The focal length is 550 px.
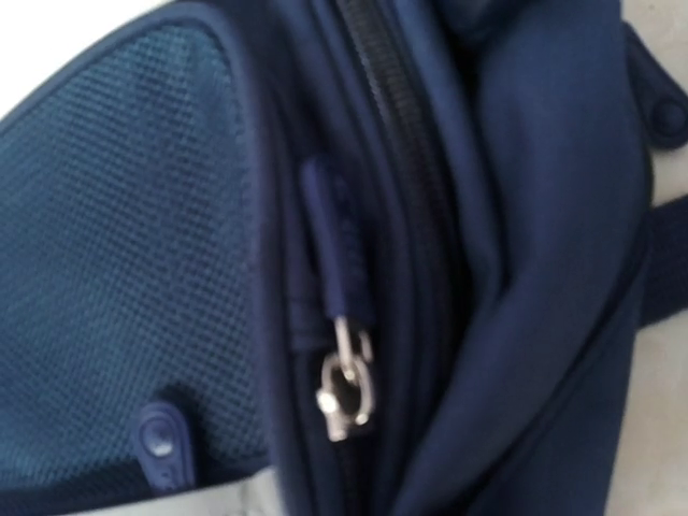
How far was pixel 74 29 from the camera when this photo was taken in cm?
19.6

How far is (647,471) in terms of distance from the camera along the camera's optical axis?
10.3 cm

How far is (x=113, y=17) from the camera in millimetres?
187

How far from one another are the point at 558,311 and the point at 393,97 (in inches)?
2.28

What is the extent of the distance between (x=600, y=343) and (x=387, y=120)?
6.6 cm

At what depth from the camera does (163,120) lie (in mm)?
135

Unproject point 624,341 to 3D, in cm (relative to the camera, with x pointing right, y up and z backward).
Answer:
(6.1, -1.8, -10.8)

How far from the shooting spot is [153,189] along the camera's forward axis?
136mm

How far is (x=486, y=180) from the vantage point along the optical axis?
115mm

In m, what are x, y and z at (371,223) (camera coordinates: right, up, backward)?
(0.007, 0.007, -0.114)

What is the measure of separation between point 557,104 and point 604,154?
1.4cm

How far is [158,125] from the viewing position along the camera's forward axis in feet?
0.45

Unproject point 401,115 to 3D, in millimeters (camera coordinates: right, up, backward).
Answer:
(14, 31, -119)

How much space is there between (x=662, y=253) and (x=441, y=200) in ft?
0.17

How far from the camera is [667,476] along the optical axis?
0.10 m

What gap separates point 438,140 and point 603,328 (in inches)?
2.13

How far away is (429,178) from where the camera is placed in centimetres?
11.6

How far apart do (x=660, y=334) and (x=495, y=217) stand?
0.04m
